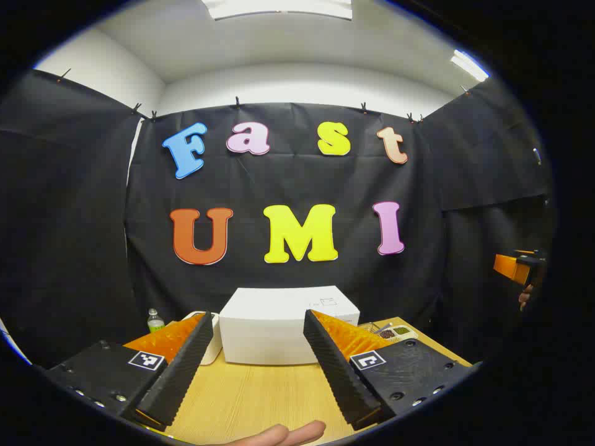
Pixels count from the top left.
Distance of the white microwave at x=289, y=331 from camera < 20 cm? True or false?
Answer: false
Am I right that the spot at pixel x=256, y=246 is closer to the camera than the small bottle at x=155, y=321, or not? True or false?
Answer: false
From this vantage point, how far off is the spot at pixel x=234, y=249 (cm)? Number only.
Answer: 85.7
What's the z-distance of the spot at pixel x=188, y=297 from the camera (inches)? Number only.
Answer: 30.6
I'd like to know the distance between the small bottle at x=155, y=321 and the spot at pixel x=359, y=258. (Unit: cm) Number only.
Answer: 91.8
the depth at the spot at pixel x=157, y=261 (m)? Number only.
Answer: 0.758
